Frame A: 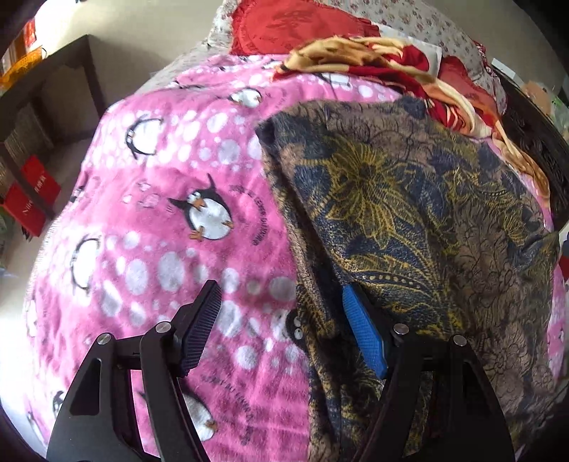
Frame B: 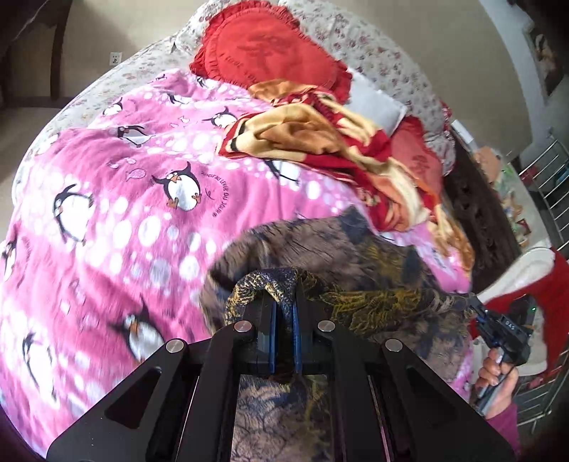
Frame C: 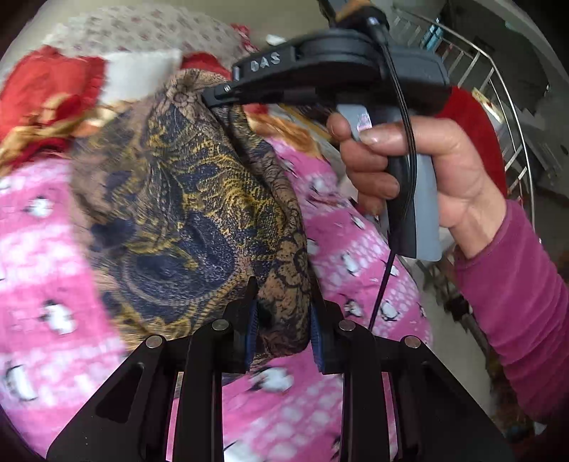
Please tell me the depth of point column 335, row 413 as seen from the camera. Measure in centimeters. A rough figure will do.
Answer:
19 cm.
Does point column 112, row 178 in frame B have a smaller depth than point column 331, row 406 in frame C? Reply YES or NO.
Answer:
YES.
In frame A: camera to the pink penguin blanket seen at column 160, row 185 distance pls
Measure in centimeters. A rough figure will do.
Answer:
15 cm.
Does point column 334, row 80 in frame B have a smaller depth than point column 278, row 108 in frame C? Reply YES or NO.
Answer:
YES.
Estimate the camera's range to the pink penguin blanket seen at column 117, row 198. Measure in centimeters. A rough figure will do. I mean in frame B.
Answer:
15 cm.
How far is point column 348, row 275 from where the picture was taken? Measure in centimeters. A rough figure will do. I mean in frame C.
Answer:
38 cm.
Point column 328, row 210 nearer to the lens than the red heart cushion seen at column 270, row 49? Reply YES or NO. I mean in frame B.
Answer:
YES.
